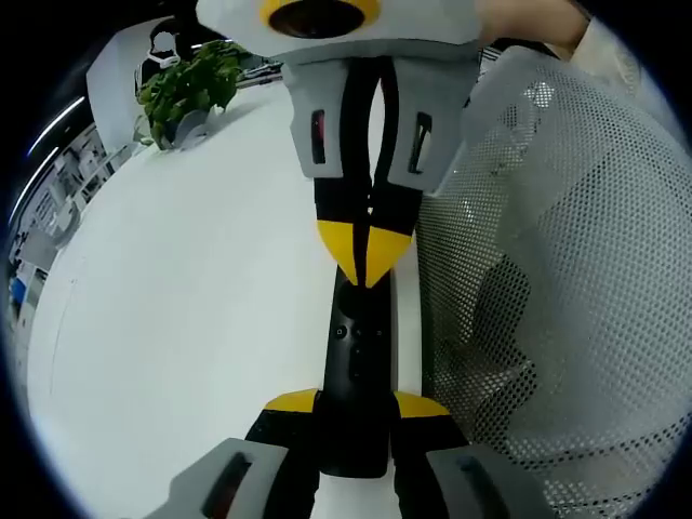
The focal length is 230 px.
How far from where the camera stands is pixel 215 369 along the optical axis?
0.421ft

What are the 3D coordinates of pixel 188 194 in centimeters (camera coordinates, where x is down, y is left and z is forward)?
(-12.4, 24.6, 24.7)

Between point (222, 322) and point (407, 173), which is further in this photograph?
point (222, 322)

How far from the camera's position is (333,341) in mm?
136

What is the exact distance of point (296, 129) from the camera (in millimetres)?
92

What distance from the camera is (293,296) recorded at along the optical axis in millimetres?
161

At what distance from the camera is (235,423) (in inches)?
4.31

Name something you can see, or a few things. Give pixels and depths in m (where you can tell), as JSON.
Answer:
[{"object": "slim black remote control", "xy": [355, 357], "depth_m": 0.127}, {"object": "white table", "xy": [195, 303], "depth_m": 0.156}, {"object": "potted green plant", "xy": [189, 91]}]

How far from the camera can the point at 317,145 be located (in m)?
0.098

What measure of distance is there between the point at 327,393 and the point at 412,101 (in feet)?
0.499

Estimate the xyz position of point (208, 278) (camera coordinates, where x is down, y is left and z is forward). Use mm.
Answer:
(-1, 131, 169)

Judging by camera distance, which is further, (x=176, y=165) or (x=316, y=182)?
(x=176, y=165)

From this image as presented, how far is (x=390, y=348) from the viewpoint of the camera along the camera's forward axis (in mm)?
133

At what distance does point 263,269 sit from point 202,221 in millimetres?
122

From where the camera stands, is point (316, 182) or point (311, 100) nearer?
point (311, 100)

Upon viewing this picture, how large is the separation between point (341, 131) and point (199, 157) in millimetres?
420

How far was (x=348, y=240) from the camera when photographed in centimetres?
12.1

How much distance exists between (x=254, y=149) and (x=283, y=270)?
272 mm
